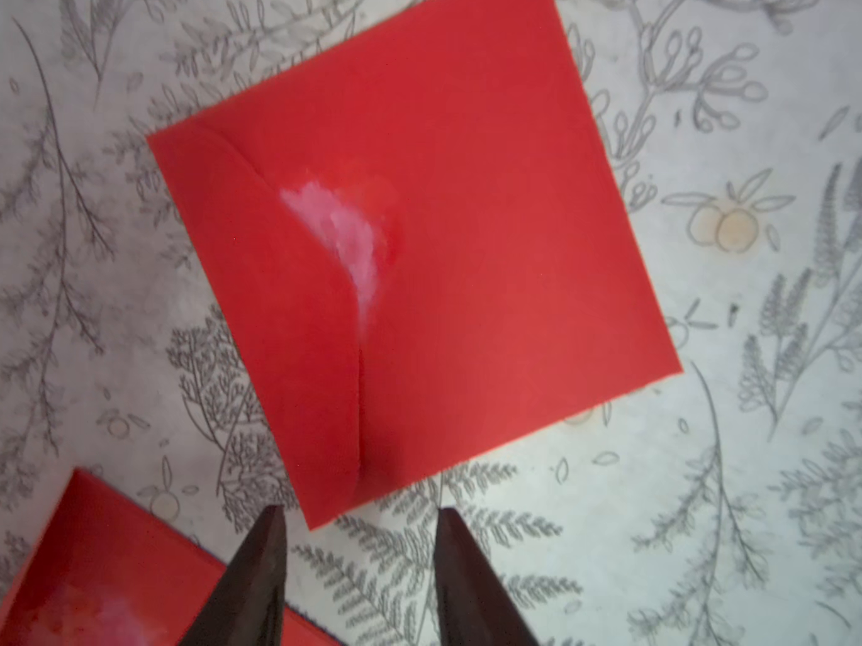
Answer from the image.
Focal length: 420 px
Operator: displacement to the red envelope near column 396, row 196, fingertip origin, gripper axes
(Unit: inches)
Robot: 0.3 in right, then 2.2 in up, then 1.8 in forward.
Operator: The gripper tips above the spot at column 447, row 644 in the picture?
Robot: Yes.
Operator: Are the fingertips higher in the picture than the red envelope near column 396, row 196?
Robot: No.
